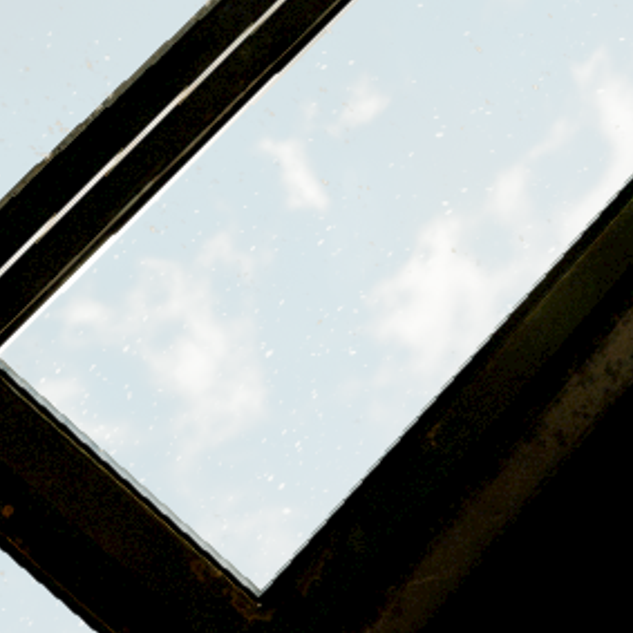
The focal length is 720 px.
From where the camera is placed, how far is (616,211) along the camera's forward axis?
118 cm

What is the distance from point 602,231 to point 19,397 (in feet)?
3.26

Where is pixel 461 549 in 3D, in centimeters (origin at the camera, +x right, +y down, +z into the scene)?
(25, 38, 121)

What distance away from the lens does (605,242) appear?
118 cm

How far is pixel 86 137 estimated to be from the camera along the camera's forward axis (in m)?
1.19

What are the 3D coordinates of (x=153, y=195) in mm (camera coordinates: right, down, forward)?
(-256, -203, 1230)

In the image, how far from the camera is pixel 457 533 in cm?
121

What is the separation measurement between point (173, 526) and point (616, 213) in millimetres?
902

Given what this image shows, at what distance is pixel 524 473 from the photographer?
120cm

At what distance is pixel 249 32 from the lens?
1214 millimetres

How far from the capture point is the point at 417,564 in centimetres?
121

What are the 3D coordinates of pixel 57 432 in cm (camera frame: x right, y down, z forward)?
(-39, 18, 125)

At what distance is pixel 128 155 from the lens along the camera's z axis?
1.23 m

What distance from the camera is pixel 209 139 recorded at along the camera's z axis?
1.22m
